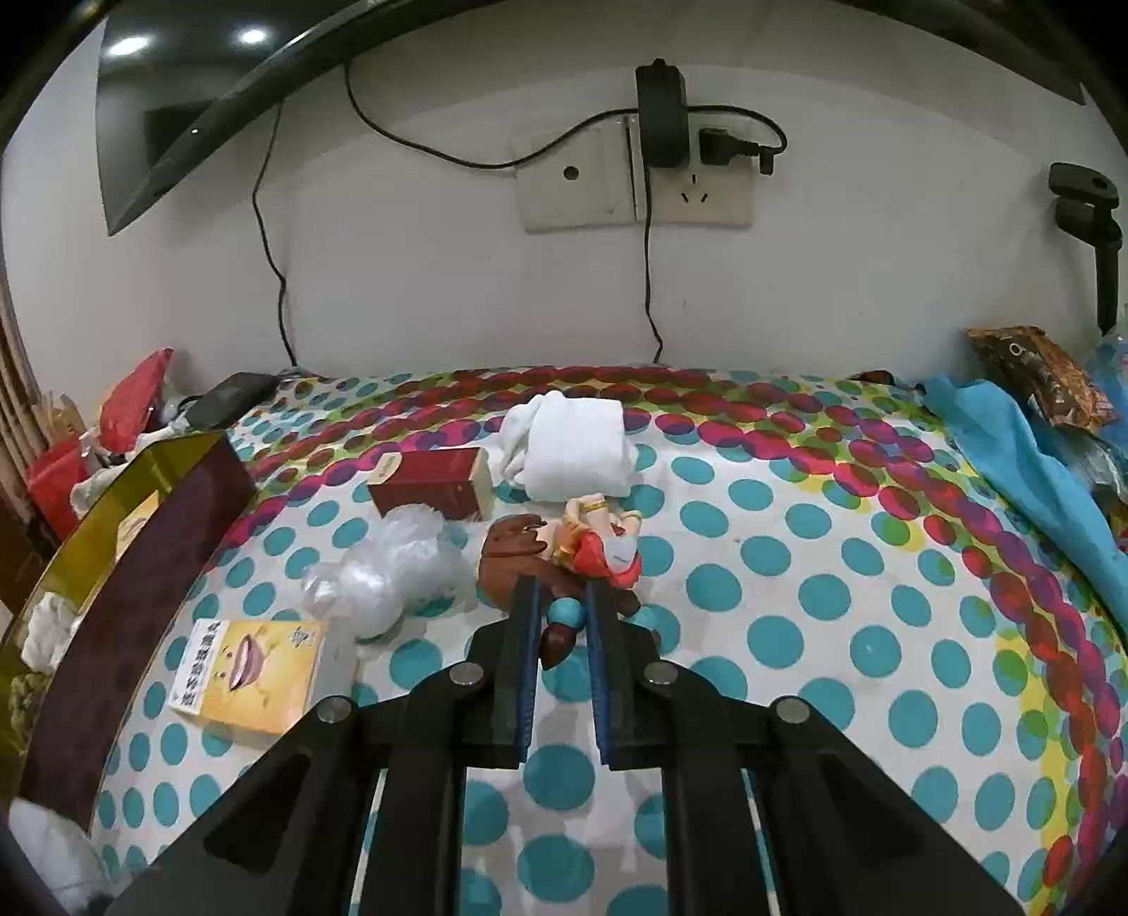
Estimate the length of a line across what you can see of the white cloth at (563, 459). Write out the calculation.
Physical size ≈ 5.4 cm
Endpoints: (558, 501), (572, 398)
Size in the image = √((572 − 558)² + (501 − 398)²) = 104 px
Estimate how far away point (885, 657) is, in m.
0.13
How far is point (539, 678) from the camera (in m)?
0.15
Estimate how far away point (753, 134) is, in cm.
20.4
